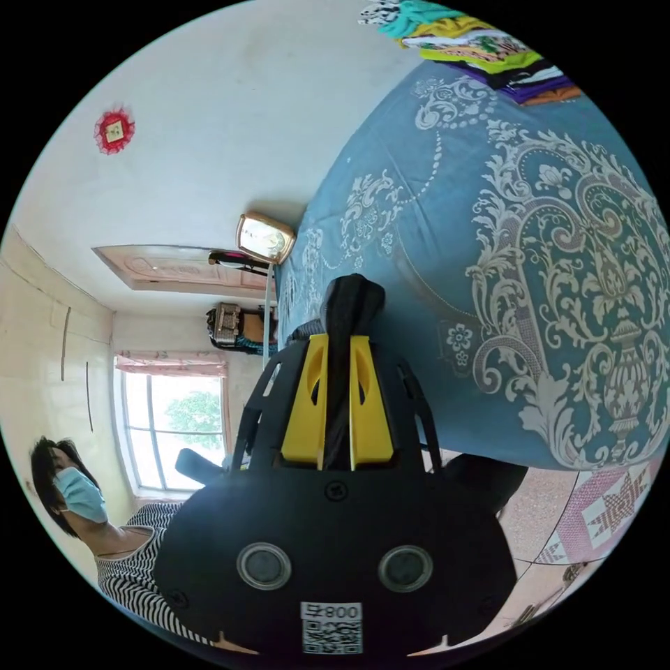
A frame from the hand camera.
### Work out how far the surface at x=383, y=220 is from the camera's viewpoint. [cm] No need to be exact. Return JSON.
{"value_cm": 44}

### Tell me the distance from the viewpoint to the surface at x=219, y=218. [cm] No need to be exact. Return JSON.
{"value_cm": 102}

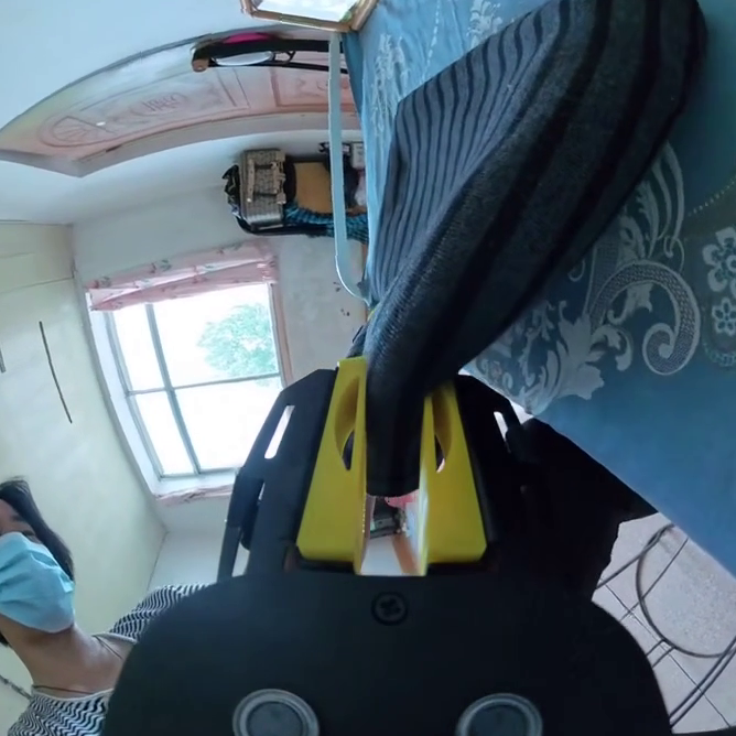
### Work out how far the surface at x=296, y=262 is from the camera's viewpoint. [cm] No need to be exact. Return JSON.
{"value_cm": 314}

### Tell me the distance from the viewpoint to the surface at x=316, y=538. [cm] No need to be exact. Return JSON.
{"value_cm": 6}

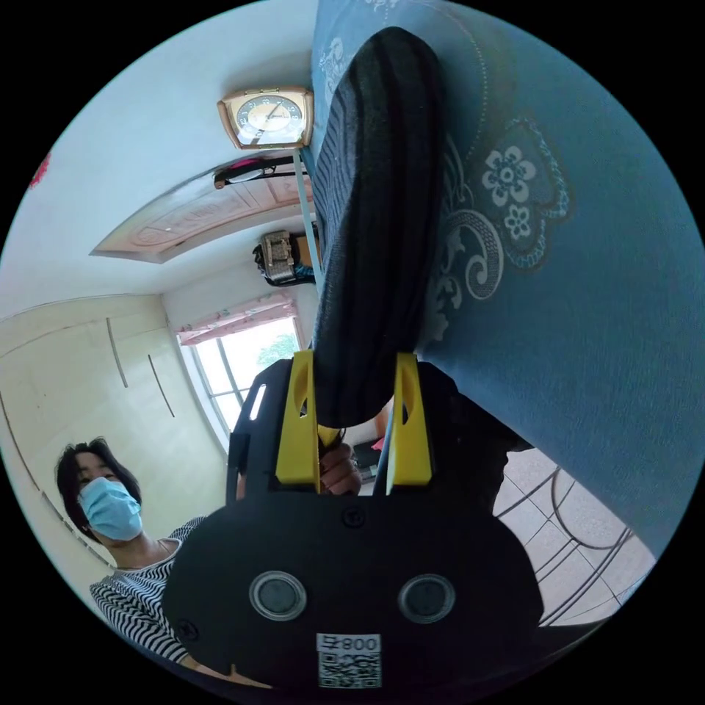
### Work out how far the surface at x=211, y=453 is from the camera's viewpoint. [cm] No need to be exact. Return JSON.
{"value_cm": 336}

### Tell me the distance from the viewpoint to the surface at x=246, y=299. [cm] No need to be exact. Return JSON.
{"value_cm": 298}

